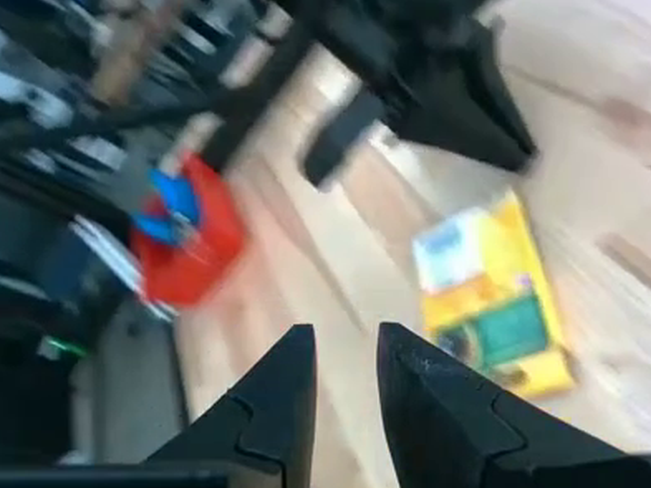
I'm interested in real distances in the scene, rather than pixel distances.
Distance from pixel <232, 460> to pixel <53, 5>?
roughly 300.4 centimeters
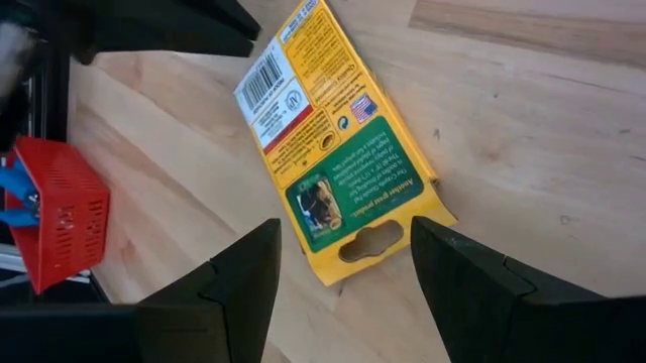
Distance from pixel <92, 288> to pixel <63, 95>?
roughly 23.3 centimeters
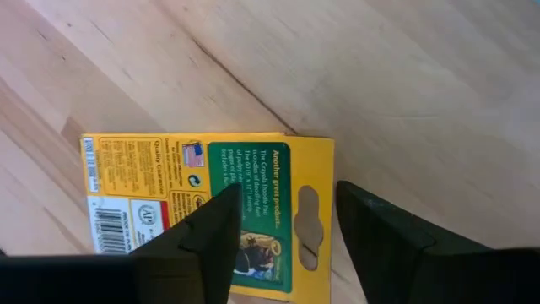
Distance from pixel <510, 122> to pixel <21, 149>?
roughly 21.5 centimeters
